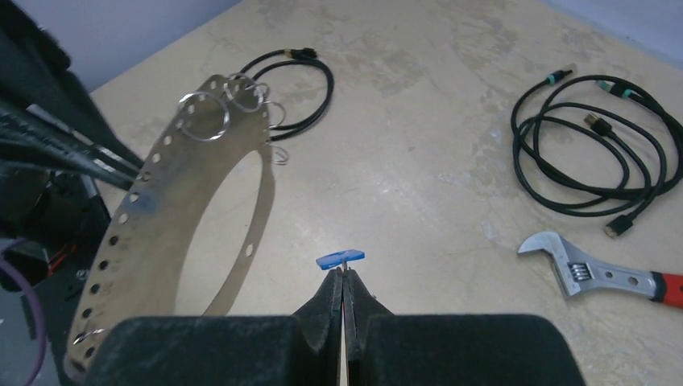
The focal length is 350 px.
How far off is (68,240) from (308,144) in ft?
1.099

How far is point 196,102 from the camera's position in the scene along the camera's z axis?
0.162 meters

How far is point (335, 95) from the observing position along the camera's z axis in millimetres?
518

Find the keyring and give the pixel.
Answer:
(226,121)

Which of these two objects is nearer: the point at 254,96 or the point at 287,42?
the point at 254,96

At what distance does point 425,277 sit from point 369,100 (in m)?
0.264

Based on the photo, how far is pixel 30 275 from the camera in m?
0.443

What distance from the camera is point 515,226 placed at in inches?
15.32

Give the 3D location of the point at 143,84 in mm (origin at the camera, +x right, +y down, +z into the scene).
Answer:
(-352, -196, 597)

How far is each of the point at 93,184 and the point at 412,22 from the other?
1.802 ft

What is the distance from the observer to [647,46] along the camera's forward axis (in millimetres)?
476

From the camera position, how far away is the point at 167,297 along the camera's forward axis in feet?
0.532

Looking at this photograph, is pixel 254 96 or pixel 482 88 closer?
pixel 254 96

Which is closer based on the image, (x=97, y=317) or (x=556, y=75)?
(x=97, y=317)

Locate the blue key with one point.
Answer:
(340, 258)

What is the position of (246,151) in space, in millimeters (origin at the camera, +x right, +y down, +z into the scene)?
(-55, -25, 189)

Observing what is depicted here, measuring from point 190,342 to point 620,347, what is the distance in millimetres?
415

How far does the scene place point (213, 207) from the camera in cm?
46.1

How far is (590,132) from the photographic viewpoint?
42.2cm
